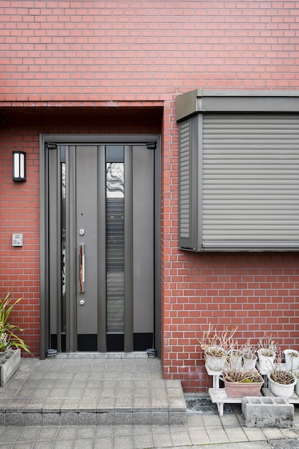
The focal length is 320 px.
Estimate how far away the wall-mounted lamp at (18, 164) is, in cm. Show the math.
Edges: (18, 151), (19, 181)
Physical size ~ 39.6 cm
Apparent size = sqrt((19 - 18)**2 + (181 - 151)**2) = 30 px
Depth = focal length * physical size / apparent size = 320 * 39.6 / 30 = 422.4 cm
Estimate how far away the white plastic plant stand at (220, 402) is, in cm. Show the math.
Edges: (208, 388), (223, 414)
Physical size ~ 30.4 cm
Apparent size = sqrt((223 - 208)**2 + (414 - 388)**2) = 30 px
Depth = focal length * physical size / apparent size = 320 * 30.4 / 30 = 324.3 cm
